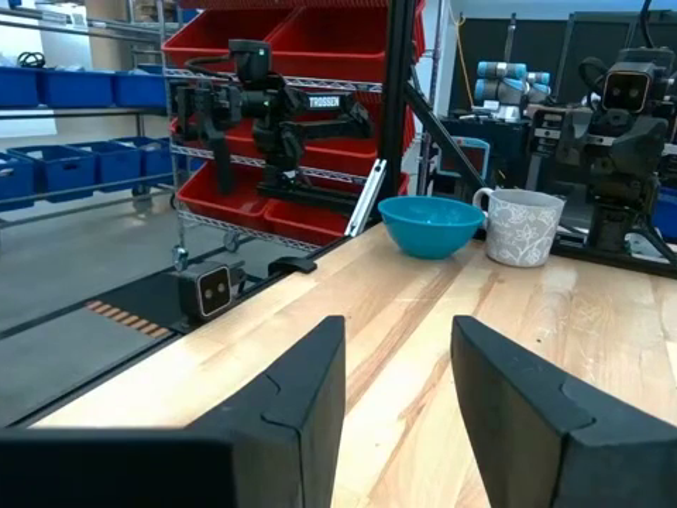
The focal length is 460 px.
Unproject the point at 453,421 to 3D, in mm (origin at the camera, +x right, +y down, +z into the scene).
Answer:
(87, 127, 340)

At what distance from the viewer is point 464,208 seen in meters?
0.69

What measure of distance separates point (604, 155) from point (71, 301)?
2.49 meters

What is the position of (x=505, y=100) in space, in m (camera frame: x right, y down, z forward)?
(0.960, -0.876, 2.563)

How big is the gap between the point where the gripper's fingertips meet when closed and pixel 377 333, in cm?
35.3

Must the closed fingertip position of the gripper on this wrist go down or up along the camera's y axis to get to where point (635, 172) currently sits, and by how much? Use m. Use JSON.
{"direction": "up", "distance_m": 0.110}

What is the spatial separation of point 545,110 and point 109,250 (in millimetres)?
3030

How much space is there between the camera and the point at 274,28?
1866 mm

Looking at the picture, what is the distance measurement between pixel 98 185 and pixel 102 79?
75.9cm

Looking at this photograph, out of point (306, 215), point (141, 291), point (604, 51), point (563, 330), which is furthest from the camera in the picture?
point (604, 51)

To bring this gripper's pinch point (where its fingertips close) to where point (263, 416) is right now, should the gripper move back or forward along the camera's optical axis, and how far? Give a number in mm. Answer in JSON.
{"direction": "back", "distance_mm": 48}

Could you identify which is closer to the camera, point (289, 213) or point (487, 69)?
point (289, 213)

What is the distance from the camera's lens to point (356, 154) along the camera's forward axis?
176.8 cm

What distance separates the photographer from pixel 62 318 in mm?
2165

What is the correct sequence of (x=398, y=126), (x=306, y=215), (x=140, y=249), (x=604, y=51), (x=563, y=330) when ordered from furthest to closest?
(x=604, y=51) → (x=140, y=249) → (x=306, y=215) → (x=398, y=126) → (x=563, y=330)

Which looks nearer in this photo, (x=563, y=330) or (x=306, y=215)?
(x=563, y=330)

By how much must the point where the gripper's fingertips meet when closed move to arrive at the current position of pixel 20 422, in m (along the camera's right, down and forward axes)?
(-0.240, 0.101, 0.218)

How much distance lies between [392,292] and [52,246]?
3.15 m

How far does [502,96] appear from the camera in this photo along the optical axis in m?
2.56

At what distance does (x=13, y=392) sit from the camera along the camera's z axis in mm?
1655

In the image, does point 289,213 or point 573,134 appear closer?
point 573,134

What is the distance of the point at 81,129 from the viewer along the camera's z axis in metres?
3.70

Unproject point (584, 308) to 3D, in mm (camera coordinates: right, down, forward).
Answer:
(294, 65, 528)

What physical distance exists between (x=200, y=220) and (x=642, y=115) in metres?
2.29

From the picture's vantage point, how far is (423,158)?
239.8 cm

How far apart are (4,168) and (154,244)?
3.171 ft

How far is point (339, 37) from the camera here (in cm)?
184.1
